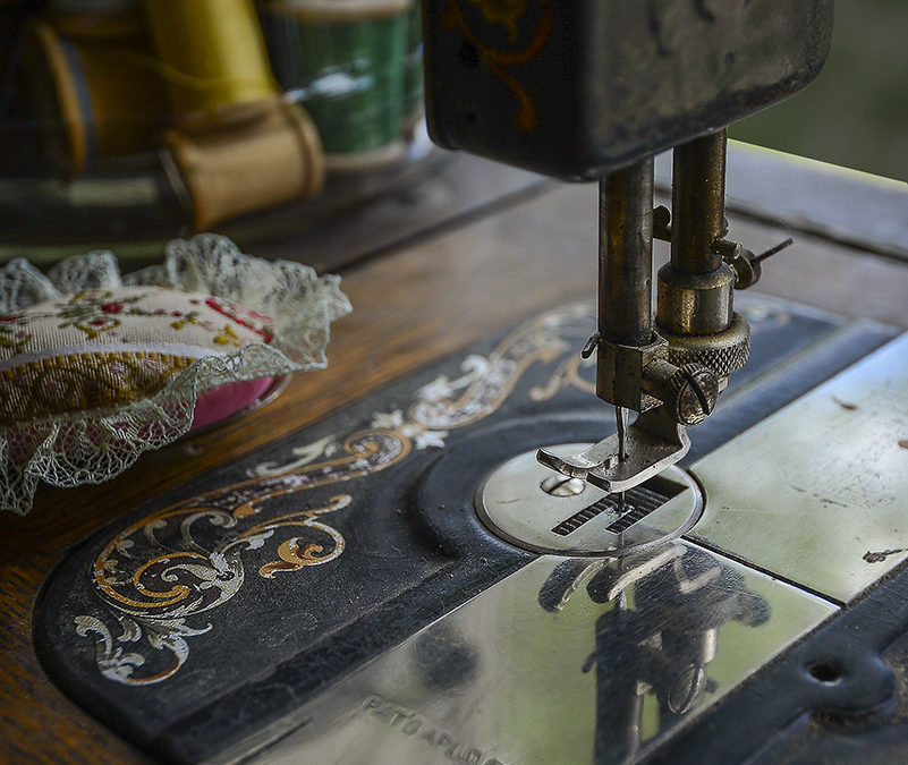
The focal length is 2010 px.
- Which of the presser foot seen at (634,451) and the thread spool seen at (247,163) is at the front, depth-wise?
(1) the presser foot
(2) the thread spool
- 1
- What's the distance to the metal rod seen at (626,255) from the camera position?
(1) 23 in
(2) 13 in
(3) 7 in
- 2
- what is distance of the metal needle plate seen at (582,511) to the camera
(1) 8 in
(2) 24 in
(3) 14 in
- 3
